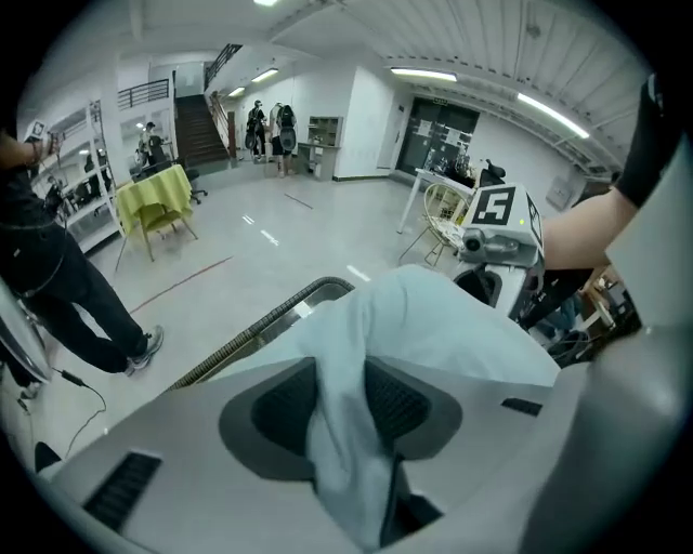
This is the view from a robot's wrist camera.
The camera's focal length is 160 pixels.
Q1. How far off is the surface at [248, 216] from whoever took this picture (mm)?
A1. about 1715 millimeters

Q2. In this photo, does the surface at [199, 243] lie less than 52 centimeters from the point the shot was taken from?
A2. no

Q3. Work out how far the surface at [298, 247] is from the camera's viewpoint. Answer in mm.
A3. about 1434 millimeters

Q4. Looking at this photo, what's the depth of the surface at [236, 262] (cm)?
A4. about 119.1 centimeters

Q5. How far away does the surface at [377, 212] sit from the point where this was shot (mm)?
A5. about 2272 millimeters

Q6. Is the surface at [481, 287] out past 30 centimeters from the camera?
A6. no

